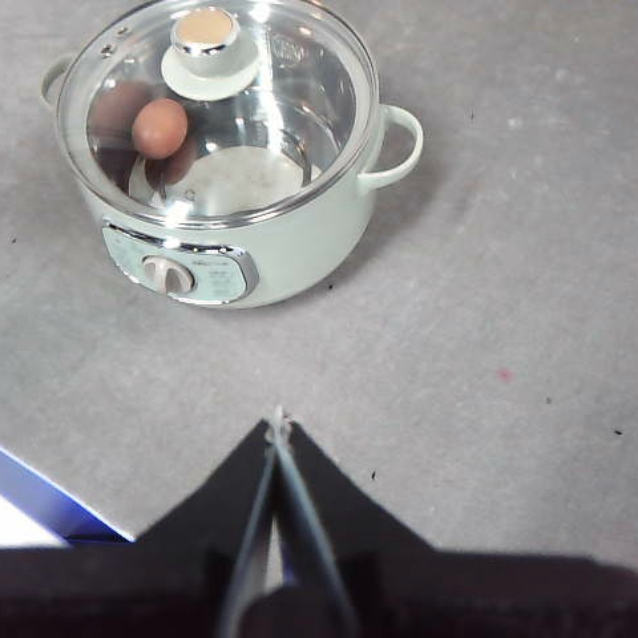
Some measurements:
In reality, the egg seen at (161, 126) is 5 centimeters wide.
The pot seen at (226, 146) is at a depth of 55 centimeters.
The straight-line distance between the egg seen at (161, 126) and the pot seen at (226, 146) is 7 centimeters.
